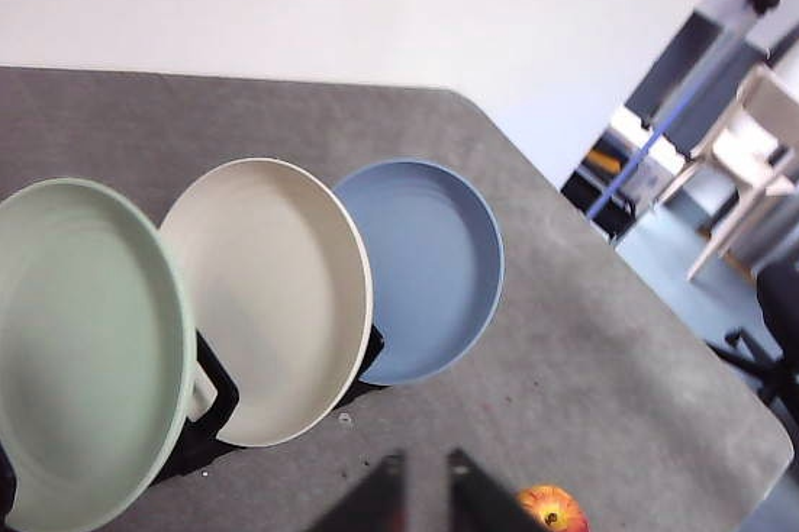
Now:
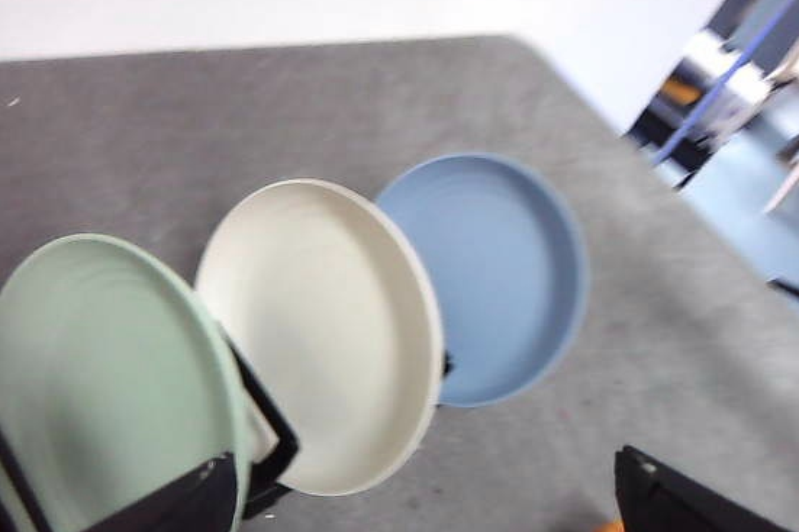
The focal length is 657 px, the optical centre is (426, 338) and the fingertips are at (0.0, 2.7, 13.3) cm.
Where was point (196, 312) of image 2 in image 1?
[159, 245]
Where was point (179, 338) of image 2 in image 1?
[137, 279]
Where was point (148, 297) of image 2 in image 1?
[111, 243]
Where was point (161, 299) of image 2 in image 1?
[124, 243]
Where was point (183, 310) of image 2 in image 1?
[145, 248]
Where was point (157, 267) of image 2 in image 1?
[125, 205]
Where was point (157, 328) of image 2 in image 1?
[118, 270]
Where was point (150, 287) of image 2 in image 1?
[114, 233]
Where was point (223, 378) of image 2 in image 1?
[179, 307]
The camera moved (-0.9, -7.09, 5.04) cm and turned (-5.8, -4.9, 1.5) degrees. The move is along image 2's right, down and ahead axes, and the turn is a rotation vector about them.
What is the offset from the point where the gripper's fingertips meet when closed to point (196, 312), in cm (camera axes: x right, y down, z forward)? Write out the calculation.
In image 1: (159, 245)
Lens distortion: small
Corrected for the turn = (159, 245) rotated by (5.8, 4.9, -1.5) degrees = (215, 186)
Disparity in y = 186 - 312 = -126 px
Pixels from centre = 186 - 338 = -152 px
Depth = (focal length × move down - pixels from centre × move ahead) / disparity = (657 × (-7.09) - (-152) × 5.04) / (-126) = (-4658.13 - (-766.08)) / (-126) = -3892.05 / (-126) = 30.9 cm
Right of the camera = (x - centre x) × depth / focal length = (196 - 426) × 30.9 / 657 = -10.8 cm
Down from the camera = (y - centre y) × depth / focal length = (312 - 338) × 30.9 / 657 = -1.2 cm
Offset = (right, down, depth) - fingertips = (-10.8, -1.2, 30.9) - (0.0, 2.7, 13.3) = (-10.8, -3.9, 17.6) cm
Between the fingers? no
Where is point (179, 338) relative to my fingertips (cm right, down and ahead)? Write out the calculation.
In image 1: (137, 279)
Lens distortion: small
Corrected for the turn = (137, 279) rotated by (5.8, 4.9, -1.5) degrees = (196, 221)
Disparity in y = 221 - 338 = -117 px
Pixels from centre = 221 - 338 = -117 px
Depth = (focal length × move down - pixels from centre × move ahead) / disparity = (657 × (-7.09) - (-117) × 5.04) / (-117) = (-4658.13 - (-589.68)) / (-117) = -4068.45 / (-117) = 34.8 cm
Right of the camera = (x - centre x) × depth / focal length = (179 - 426) × 34.8 / 657 = -13.1 cm
Down from the camera = (y - centre y) × depth / focal length = (338 - 338) × 34.8 / 657 = 0.0 cm
Offset = (right, down, depth) - fingertips = (-13.1, 0.0, 34.8) - (0.0, 2.7, 13.3) = (-13.1, -2.7, 21.5) cm
Between the fingers? no
